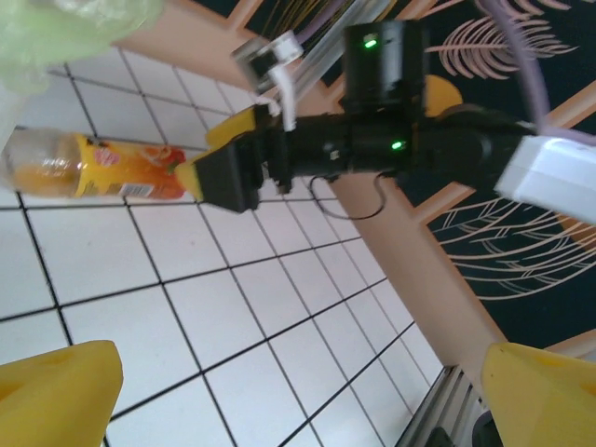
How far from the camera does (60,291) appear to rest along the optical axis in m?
0.310

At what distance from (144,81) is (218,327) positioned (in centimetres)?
40.4

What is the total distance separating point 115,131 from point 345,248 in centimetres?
43.9

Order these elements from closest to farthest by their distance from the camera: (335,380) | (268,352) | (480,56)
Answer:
(268,352) < (335,380) < (480,56)

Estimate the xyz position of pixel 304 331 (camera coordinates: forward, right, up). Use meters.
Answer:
(0.495, 0.012, -0.142)

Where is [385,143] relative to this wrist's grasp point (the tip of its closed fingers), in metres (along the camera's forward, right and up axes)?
(0.223, 0.075, 0.104)

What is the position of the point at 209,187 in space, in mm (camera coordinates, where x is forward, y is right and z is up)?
(302, -71, 31)

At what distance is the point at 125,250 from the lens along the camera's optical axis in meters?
0.377

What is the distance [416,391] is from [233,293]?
1.194 feet

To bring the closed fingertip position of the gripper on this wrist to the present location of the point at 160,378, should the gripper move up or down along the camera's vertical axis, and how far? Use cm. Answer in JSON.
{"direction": "down", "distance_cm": 10.2}

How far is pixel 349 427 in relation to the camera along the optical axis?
44.8cm

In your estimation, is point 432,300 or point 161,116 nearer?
point 161,116

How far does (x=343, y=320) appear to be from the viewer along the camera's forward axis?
56.7 cm

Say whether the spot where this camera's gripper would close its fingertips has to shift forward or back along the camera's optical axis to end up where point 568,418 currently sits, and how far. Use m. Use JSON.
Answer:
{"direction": "back", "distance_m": 0.028}

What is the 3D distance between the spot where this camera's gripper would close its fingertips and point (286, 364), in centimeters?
36.8

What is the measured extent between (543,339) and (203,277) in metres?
0.632

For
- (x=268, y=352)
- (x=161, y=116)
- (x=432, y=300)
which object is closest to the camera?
(x=268, y=352)

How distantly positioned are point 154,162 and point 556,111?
2.172 ft

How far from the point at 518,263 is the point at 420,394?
309 millimetres

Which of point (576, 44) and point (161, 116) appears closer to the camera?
point (161, 116)

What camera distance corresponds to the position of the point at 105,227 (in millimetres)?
375

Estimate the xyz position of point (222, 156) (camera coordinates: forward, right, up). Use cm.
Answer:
(28.8, -5.8, 5.4)

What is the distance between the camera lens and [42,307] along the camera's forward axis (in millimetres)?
294

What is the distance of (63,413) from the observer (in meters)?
0.073

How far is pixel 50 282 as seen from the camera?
0.309m

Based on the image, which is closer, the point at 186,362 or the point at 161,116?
the point at 186,362

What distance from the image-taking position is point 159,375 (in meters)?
0.327
